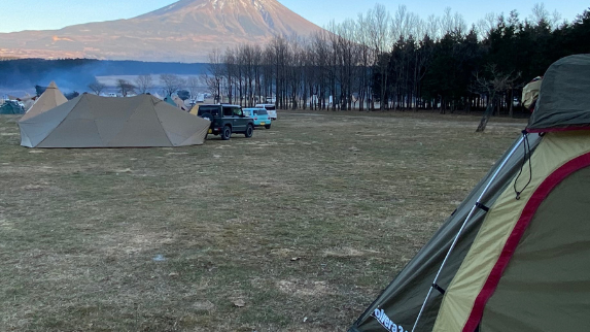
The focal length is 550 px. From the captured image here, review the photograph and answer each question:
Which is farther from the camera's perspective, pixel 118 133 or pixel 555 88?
pixel 118 133

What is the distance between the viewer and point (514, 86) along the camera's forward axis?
136 ft

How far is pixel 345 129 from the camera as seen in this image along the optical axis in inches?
1254

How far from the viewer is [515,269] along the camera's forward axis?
339 cm

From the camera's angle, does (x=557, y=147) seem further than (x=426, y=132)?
No

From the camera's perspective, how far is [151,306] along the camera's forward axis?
5.44 m

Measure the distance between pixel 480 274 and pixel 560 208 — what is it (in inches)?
26.2

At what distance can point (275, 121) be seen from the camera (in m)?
40.6

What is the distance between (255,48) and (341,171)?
216 feet

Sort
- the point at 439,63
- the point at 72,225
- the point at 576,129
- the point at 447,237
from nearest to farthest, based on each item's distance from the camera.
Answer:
the point at 576,129
the point at 447,237
the point at 72,225
the point at 439,63

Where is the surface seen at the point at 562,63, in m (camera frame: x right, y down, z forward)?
(1.91, -0.74, 3.77)

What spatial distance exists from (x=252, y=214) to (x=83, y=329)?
4604mm

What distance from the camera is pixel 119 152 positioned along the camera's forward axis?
1933 cm

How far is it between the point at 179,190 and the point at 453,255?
8.77 metres

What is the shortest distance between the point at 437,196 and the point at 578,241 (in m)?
7.97

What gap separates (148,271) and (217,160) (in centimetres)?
1071

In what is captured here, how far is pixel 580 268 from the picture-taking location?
3102 millimetres

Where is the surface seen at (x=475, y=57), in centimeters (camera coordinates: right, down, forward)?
(1673, -1014, 4907)

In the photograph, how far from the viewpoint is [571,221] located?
3.18 metres

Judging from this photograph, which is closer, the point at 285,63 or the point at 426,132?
the point at 426,132

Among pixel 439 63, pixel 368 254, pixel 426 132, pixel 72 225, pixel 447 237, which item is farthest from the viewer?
pixel 439 63

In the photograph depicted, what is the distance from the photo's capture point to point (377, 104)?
70.4 m

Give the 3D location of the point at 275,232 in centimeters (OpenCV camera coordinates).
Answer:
(-26, 93, 818)
